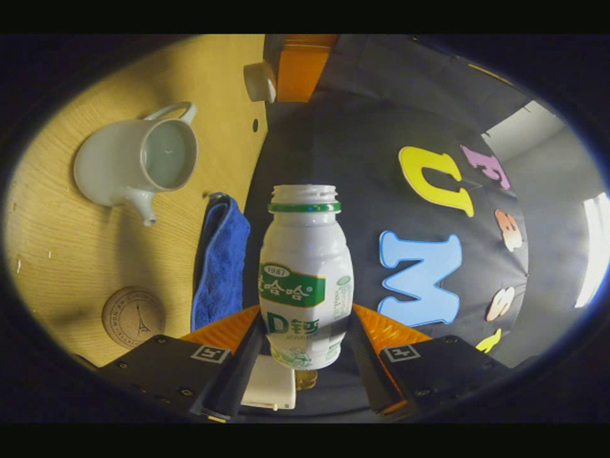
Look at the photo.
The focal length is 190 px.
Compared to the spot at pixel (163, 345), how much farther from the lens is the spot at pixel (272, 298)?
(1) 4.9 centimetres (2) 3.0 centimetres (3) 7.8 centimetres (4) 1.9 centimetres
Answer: (1)
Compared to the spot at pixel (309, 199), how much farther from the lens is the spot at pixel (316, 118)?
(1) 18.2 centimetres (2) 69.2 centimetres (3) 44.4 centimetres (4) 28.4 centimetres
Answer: (3)
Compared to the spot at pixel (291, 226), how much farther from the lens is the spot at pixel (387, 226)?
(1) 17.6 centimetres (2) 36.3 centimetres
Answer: (2)
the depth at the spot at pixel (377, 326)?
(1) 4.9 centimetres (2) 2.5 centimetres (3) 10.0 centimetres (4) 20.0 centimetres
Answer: (3)
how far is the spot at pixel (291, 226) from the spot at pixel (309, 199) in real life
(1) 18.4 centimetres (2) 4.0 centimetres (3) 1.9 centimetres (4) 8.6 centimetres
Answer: (3)
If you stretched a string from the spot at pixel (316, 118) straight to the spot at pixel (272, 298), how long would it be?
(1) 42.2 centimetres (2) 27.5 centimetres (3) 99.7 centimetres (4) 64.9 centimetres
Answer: (4)
